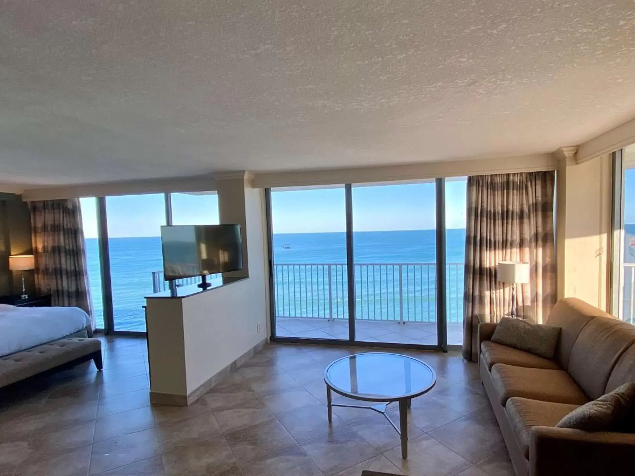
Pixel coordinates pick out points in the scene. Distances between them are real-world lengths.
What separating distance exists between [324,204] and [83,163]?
9.17 ft

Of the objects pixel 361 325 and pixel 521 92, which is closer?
pixel 521 92

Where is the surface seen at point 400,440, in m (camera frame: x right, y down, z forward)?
(0.60, 1.45, 2.55)

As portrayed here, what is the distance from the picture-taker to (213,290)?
3.89 metres

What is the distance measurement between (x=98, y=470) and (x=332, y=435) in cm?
158

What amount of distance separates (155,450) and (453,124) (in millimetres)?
3149

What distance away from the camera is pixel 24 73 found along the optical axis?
1.72 metres

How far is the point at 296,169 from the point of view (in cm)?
453

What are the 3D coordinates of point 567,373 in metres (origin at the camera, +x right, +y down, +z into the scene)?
(1.97, 1.06, 2.73)

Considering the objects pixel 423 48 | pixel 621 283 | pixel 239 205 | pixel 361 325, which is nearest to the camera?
pixel 423 48

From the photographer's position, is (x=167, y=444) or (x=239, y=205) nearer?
(x=167, y=444)

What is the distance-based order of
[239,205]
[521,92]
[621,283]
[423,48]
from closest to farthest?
[423,48] < [521,92] < [621,283] < [239,205]

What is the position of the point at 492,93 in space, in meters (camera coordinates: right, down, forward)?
(0.95, -0.77, 1.97)

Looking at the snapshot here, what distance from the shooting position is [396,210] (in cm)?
560

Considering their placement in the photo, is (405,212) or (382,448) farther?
(405,212)

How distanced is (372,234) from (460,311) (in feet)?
12.6

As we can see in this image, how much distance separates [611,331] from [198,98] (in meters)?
3.01

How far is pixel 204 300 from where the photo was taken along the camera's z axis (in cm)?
373

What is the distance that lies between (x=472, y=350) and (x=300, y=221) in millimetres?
2905

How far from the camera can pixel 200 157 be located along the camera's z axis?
370 cm

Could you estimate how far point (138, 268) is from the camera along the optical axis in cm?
715

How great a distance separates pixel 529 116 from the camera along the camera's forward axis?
2421 mm

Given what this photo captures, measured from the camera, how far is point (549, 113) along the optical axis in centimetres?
235
